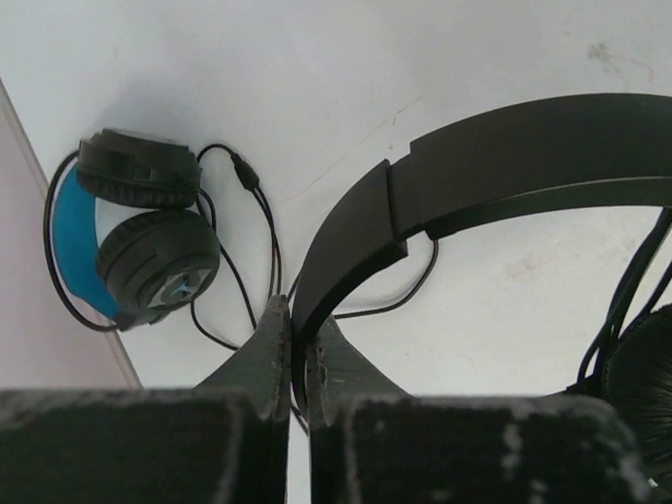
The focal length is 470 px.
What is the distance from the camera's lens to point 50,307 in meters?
0.528

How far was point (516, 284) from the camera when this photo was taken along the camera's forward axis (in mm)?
341

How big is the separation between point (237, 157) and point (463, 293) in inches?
8.75

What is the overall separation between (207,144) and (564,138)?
390 mm

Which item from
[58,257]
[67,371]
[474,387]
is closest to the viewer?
[474,387]

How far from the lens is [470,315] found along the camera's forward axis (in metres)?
0.355

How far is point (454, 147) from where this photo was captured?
0.088 m

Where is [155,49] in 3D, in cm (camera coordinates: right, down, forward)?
(-17.3, -19.4, 43.8)

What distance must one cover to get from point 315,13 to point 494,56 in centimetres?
14.5

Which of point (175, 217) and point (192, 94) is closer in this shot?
point (175, 217)

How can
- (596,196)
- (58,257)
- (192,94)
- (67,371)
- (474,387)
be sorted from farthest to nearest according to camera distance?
(67,371), (58,257), (192,94), (474,387), (596,196)

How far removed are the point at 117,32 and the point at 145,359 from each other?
0.335 m

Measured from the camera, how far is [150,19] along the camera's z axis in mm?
436

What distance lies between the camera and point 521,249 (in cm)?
33.7

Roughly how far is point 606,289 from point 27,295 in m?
0.564

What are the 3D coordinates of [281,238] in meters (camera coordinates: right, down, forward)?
(-0.048, -0.011, 0.409)

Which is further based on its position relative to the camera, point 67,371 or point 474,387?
point 67,371

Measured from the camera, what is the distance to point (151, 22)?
17.16 inches

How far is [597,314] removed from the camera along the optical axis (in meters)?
0.324

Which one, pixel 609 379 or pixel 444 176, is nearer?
pixel 444 176

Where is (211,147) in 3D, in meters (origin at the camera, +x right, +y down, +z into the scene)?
(-0.114, -0.096, 0.422)

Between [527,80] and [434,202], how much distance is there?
0.287 metres

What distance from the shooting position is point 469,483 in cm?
3.1
